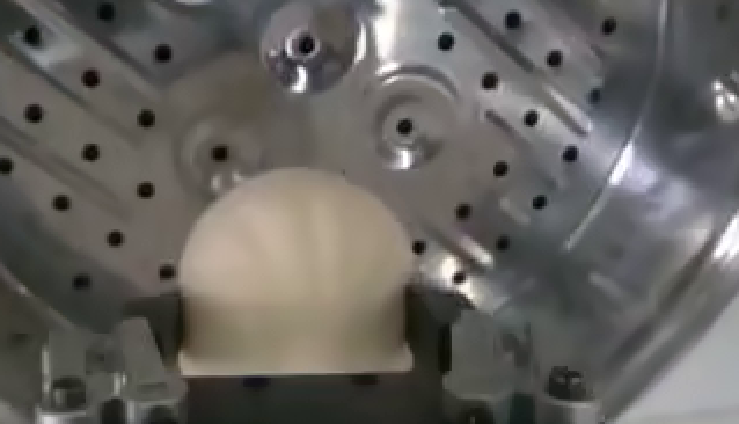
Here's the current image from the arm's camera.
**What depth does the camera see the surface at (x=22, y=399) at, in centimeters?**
25.0

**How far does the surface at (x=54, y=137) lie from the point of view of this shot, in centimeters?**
26.4

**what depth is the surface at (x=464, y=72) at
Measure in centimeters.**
29.5

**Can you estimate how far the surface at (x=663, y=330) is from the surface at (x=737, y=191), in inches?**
2.1

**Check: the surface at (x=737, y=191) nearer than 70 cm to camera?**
Yes.

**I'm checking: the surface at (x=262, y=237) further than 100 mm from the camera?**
Yes.

